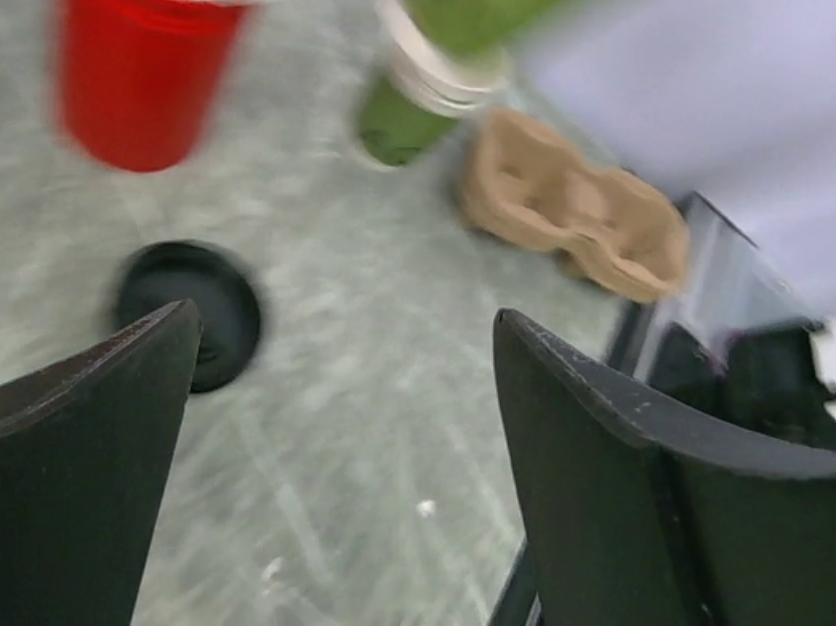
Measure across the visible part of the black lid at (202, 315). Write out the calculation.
Real span ≈ 9.0 cm
Opposite edges: (132, 259), (253, 356)
Span in the image = √((253 − 132)² + (356 − 259)²) = 155 px
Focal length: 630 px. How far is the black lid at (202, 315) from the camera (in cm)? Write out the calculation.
Distance from the camera = focal length × real span / span in the image = 630 × 9.0 / 155 = 36.6 cm
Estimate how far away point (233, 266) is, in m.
0.39
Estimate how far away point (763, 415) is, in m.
0.40
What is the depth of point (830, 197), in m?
0.62
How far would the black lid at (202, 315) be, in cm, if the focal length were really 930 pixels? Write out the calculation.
Distance from the camera = focal length × real span / span in the image = 930 × 9.0 / 155 = 54.0 cm
